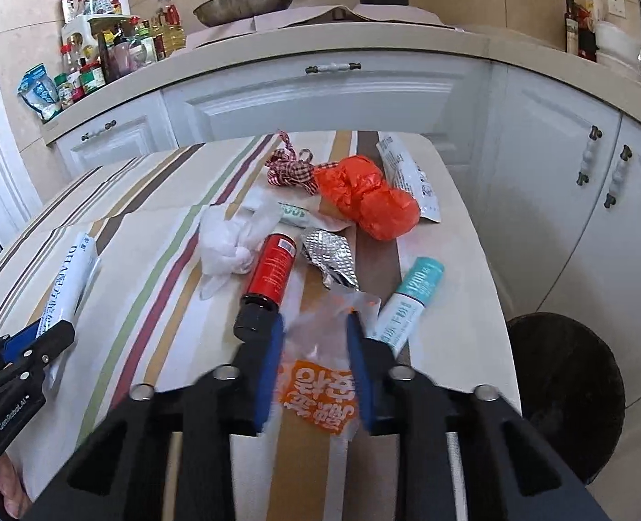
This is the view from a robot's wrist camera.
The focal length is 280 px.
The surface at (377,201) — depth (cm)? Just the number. 17
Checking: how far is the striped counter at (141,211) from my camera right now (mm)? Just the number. 279
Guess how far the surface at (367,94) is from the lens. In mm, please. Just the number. 554
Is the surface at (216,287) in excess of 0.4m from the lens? No
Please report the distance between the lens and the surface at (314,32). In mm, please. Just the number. 434
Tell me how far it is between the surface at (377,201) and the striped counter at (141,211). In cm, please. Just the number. 27
